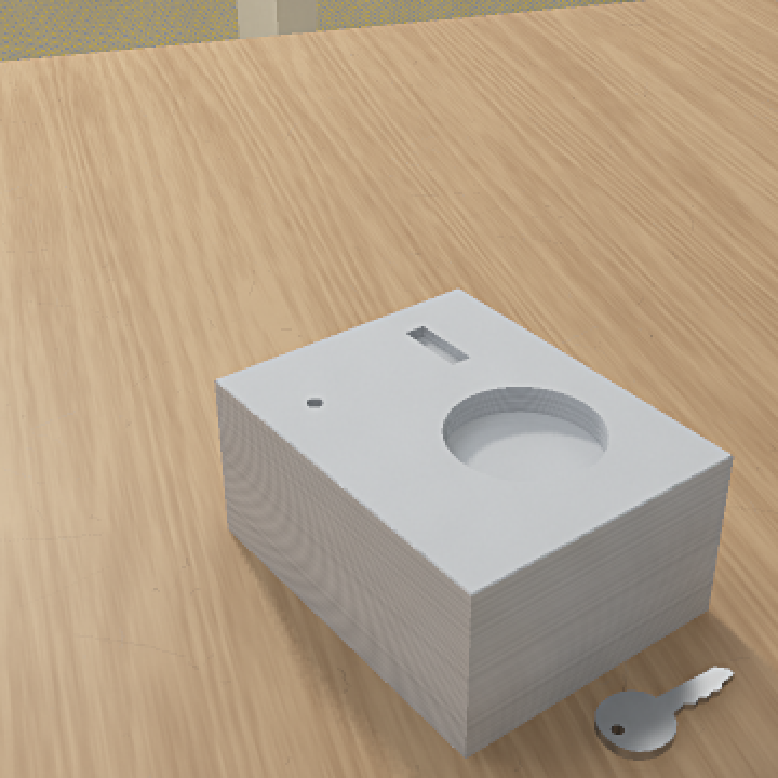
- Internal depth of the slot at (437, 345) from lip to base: 0.4 cm
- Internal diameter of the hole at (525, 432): 5.2 cm
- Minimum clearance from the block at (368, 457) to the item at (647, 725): 1.0 cm
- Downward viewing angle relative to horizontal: 33°
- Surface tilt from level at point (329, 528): 90°
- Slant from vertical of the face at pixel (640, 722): 90°
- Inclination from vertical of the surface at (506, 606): 0°
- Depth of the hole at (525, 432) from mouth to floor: 1.0 cm
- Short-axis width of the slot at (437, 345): 0.8 cm
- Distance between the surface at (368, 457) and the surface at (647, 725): 11.4 cm
